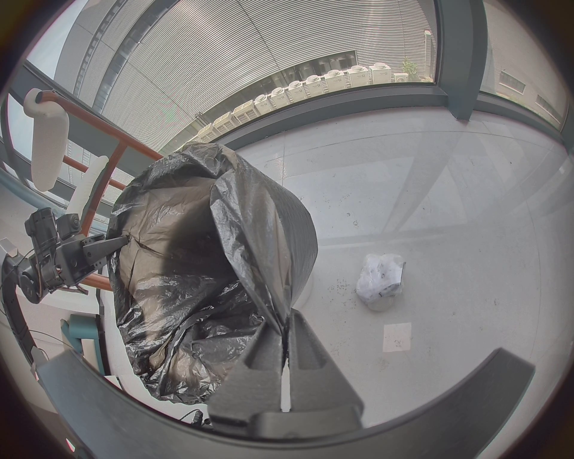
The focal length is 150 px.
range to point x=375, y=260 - 28.1 centimeters
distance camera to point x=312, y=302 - 33.9 centimeters
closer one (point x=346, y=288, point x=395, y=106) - point x=346, y=288
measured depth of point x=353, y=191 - 37.2 centimeters
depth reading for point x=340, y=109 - 42.9 centimeters
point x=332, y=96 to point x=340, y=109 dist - 6.5 centimeters
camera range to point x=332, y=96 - 43.1 centimeters
